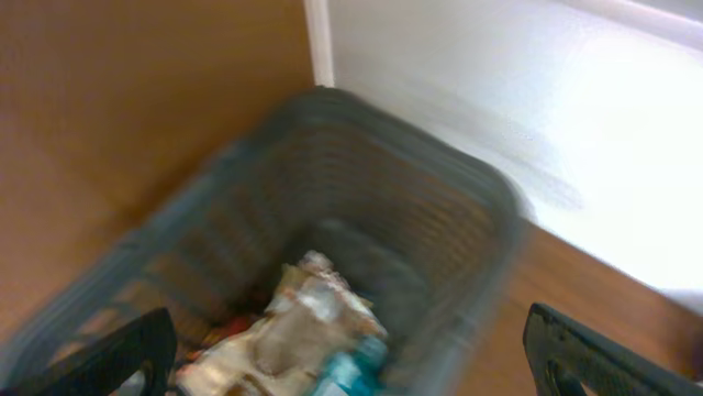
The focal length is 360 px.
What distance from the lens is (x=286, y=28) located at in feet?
1.83

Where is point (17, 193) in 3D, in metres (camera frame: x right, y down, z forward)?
(-0.344, -0.006, 0.363)

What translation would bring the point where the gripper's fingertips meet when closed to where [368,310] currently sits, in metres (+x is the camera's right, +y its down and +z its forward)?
(0.026, 0.135, 0.444)

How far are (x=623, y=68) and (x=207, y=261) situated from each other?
529 mm

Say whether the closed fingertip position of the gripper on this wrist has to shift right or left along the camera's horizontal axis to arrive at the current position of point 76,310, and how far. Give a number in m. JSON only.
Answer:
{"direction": "left", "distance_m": 0.237}

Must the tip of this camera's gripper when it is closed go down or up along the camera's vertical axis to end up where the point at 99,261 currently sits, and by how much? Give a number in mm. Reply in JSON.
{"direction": "down", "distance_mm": 22}

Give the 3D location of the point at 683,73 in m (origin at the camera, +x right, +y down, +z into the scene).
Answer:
(0.348, -0.132, 0.371)

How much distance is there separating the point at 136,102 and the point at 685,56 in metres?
0.60

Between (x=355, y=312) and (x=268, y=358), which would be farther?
(x=355, y=312)

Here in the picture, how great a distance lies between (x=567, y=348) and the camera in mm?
77

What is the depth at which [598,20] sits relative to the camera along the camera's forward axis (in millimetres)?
386

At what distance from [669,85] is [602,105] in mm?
66

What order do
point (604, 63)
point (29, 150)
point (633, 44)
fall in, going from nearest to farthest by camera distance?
point (29, 150), point (633, 44), point (604, 63)

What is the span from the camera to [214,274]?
44.5 centimetres

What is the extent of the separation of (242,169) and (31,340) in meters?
0.23

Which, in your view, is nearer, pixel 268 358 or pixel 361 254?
pixel 268 358

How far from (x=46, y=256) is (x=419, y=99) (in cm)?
57.3

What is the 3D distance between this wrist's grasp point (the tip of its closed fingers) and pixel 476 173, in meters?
0.30

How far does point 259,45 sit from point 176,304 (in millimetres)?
378

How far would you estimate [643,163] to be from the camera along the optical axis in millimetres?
459

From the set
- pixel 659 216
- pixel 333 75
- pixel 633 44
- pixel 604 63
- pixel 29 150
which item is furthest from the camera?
pixel 333 75

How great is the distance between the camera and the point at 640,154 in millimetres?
454

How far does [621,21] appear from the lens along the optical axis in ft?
1.23

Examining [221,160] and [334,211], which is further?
[334,211]

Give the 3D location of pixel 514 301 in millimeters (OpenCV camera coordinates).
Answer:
(268, 170, 585)

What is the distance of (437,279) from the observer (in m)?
0.52

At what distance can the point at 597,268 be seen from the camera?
615 millimetres
